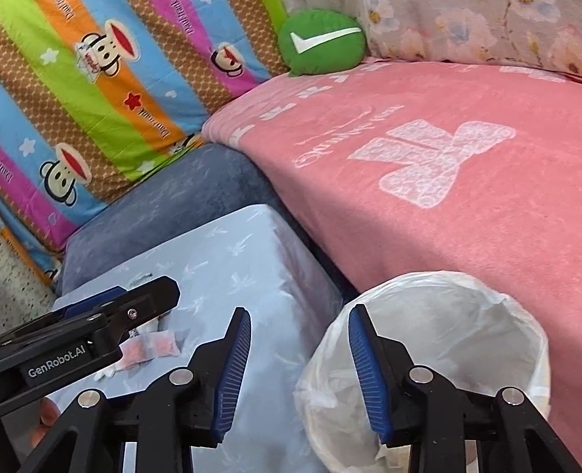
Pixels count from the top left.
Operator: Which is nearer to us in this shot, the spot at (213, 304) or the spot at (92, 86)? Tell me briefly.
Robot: the spot at (213, 304)
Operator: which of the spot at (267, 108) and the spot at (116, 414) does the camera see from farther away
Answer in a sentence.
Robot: It would be the spot at (267, 108).
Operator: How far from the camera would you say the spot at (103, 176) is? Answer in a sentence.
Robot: The depth is 0.998m.
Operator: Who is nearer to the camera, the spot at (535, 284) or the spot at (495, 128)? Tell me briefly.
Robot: Closer: the spot at (535, 284)
